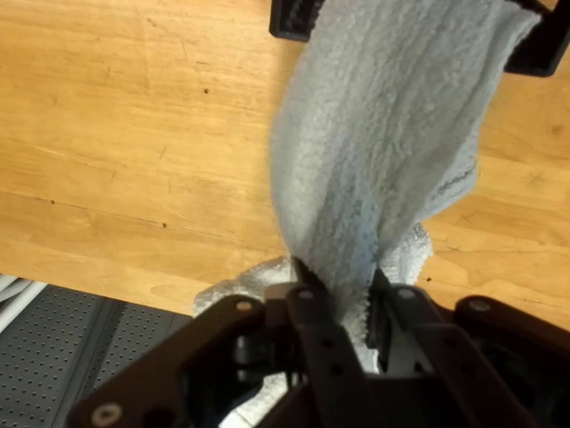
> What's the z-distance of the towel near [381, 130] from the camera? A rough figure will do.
about 14 centimetres
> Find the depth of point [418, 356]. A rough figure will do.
about 10 centimetres
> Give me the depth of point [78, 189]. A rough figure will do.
about 47 centimetres
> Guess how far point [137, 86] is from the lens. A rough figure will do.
about 38 centimetres
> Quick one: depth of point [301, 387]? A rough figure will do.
about 9 centimetres
